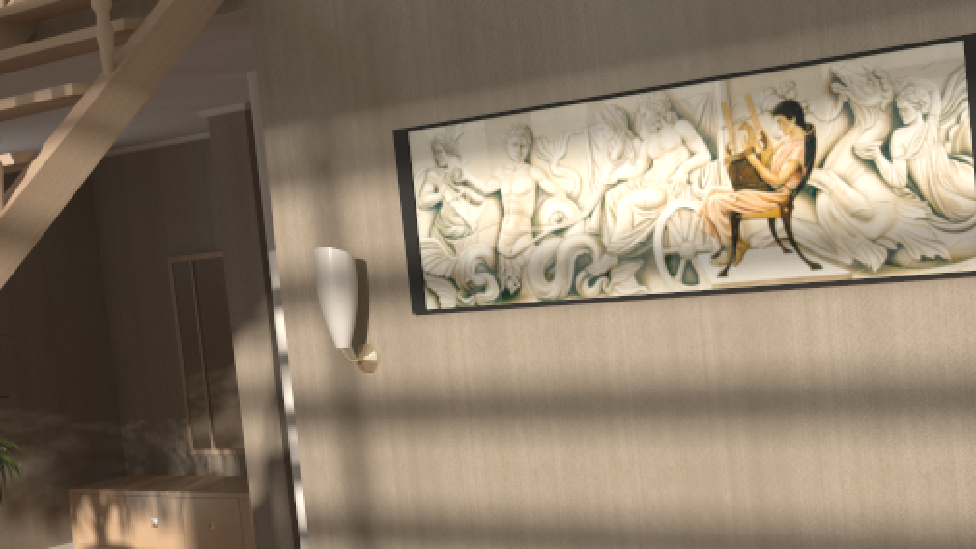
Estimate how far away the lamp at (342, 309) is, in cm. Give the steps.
Endpoints: (344, 250), (359, 369)
True size ≈ 32.4 cm
Apparent size = √((359 - 344)² + (369 - 250)²) = 120 px
Focal length ≈ 1710 px
Depth = focal length · true size / apparent size = 1710 · 32.4 / 120 = 461.7 cm
